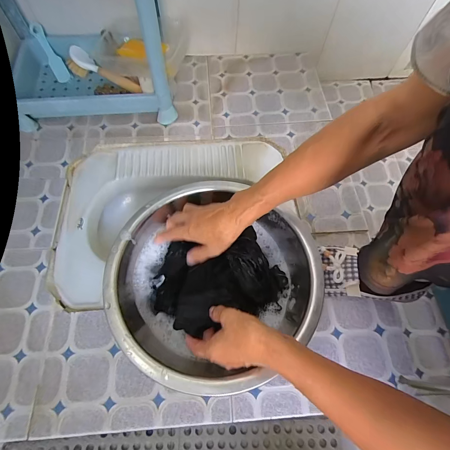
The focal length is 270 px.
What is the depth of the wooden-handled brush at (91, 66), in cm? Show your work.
Edges: (69, 48), (141, 93)
Physical size across the view: about 21.5 cm
Size in the image = sqrt((141 - 69)^2 + (93 - 48)^2) = 85 px
Distance = focal length * physical size / size in the image = 270 * 21.5 / 85 = 68.3 cm
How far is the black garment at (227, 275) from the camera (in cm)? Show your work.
Edges: (153, 312), (277, 266)
Physical size across the view: about 21.9 cm
Size in the image = sqrt((277 - 153)^2 + (312 - 266)^2) = 132 px
Distance = focal length * physical size / size in the image = 270 * 21.9 / 132 = 44.8 cm
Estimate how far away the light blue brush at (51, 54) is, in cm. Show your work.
Edges: (32, 21), (66, 82)
Physical size across the view: about 18.4 cm
Size in the image = sqrt((66 - 32)^2 + (82 - 21)^2) = 70 px
Distance = focal length * physical size / size in the image = 270 * 18.4 / 70 = 71.0 cm
